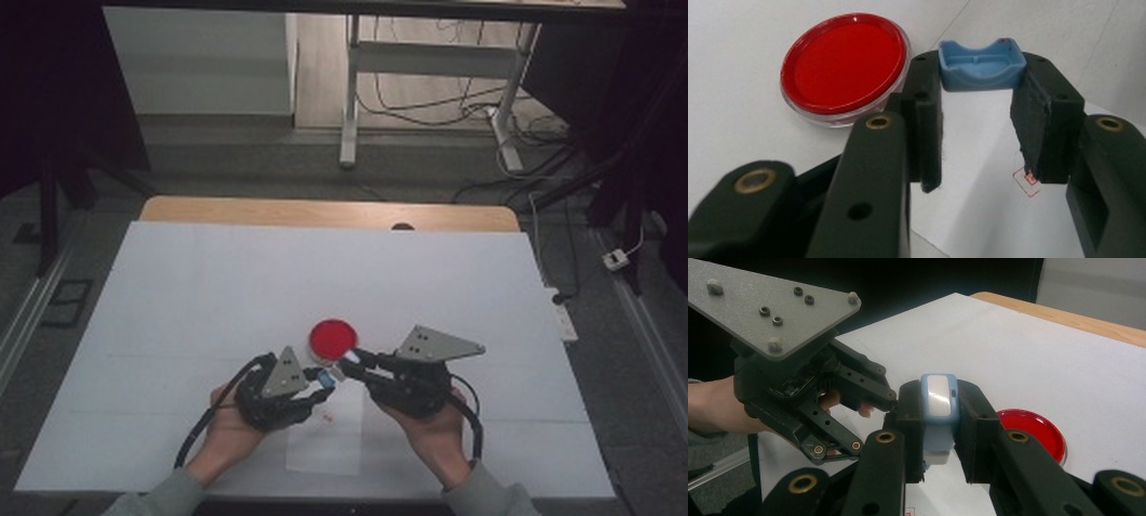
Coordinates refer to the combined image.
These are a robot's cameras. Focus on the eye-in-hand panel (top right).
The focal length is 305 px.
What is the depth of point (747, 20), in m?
0.233
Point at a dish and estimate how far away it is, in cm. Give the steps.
Location: (847, 67)
Edges: (786, 103), (904, 33)
Span in the image = sqrt((904 - 786)**2 + (103 - 33)**2) = 137 px
Actual span ~ 7.8 cm
Depth = focal length * actual span / span in the image = 305 * 7.8 / 137 = 17.4 cm
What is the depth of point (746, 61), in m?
0.210
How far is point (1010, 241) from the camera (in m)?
0.133
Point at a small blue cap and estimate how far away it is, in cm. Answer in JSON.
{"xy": [980, 65], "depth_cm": 9.4}
